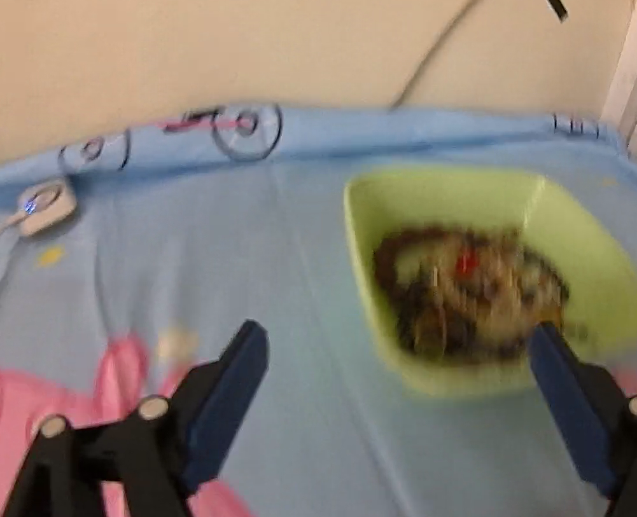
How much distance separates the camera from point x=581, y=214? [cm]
23
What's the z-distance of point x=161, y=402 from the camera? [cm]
8
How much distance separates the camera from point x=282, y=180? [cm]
35
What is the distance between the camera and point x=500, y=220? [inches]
11
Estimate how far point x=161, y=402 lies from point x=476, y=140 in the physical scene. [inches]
17
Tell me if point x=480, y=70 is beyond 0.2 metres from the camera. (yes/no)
Yes
